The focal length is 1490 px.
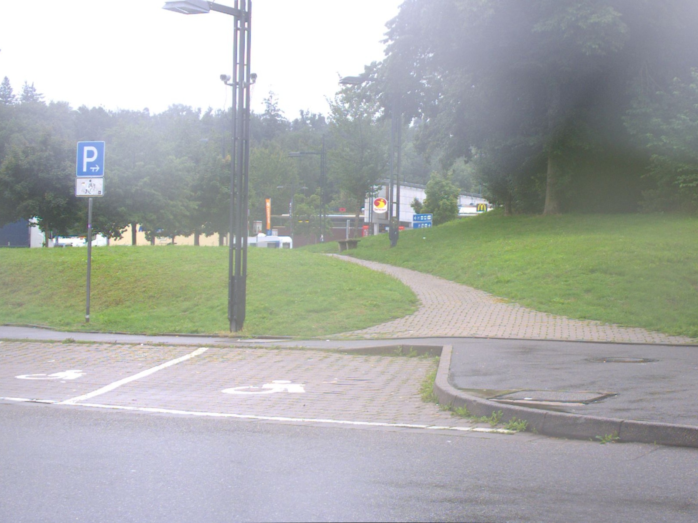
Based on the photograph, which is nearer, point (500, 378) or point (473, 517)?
point (473, 517)

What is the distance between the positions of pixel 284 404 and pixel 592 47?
31.2m

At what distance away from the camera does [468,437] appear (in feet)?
38.5

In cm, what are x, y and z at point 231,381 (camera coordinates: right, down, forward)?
(-133, 134, 1689)

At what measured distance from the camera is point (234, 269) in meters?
28.7

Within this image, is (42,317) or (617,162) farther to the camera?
(617,162)

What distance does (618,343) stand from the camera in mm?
19396

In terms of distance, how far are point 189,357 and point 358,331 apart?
3902mm

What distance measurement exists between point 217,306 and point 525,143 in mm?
20646

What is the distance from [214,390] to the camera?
15970 mm

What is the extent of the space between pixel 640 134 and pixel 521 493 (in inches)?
1599

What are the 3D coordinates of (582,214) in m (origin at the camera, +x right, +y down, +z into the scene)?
(7.06, -1.41, 45.19)

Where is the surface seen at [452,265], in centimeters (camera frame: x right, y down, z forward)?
(256, 9, 3678)

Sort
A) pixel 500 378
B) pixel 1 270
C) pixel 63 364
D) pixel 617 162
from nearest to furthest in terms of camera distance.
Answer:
pixel 500 378
pixel 63 364
pixel 1 270
pixel 617 162

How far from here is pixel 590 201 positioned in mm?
50651

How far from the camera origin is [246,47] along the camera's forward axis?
23.3 meters

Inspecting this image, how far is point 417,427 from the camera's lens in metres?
12.6

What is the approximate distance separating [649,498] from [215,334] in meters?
14.8

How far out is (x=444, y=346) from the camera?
18898mm

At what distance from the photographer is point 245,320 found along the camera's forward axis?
2323 centimetres

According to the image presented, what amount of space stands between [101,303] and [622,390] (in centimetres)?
1592

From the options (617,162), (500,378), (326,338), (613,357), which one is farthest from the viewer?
(617,162)
